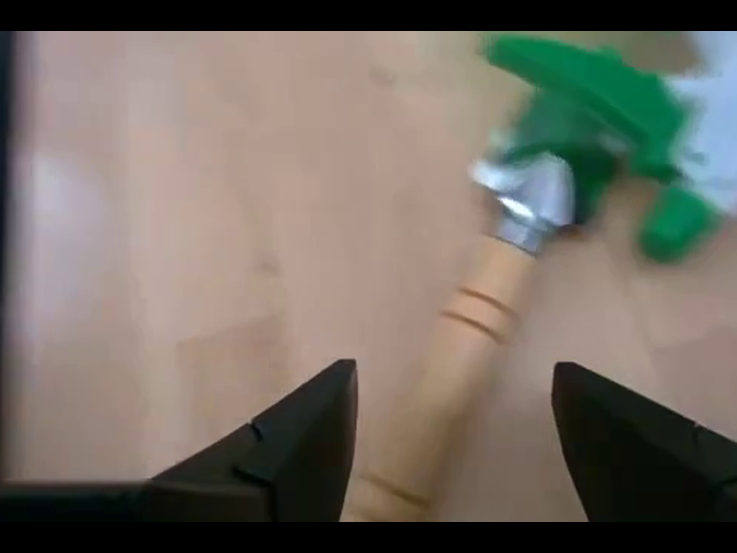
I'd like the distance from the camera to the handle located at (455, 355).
0.127 meters
